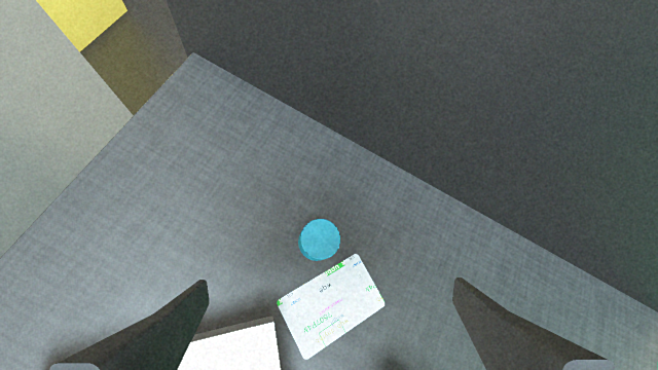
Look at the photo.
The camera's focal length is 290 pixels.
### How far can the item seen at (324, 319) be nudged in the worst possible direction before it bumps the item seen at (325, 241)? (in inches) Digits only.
0.4

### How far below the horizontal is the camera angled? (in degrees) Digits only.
69

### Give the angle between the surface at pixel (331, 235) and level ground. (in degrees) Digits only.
0

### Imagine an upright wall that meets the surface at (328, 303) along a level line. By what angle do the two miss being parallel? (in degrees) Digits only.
90

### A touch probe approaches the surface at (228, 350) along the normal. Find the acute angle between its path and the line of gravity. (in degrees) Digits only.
0

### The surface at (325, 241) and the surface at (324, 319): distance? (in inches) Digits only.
2.7

